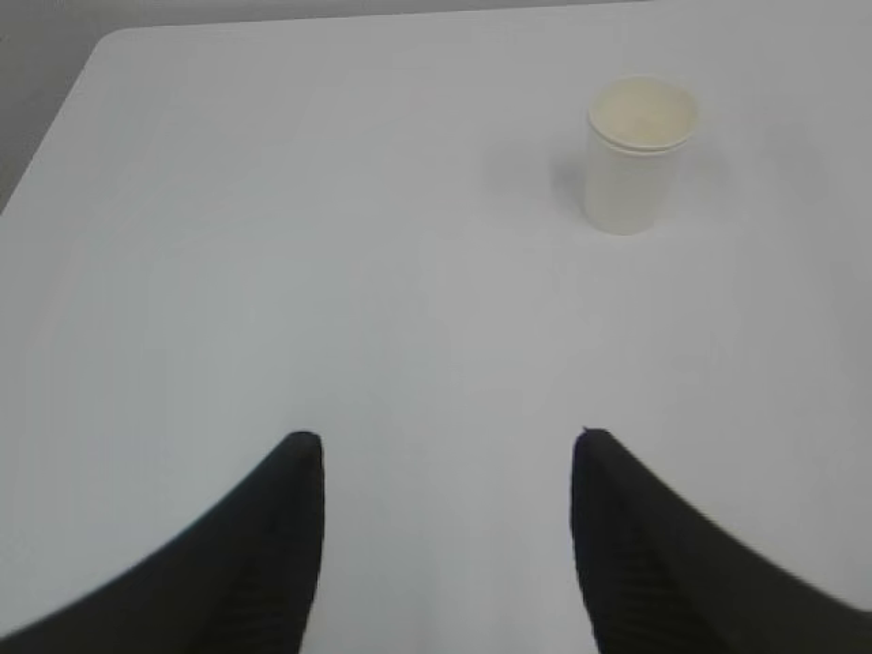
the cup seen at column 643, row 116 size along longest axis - 4.0 inches
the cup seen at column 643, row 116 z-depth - 17.7 inches
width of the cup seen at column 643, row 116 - 2.3 inches
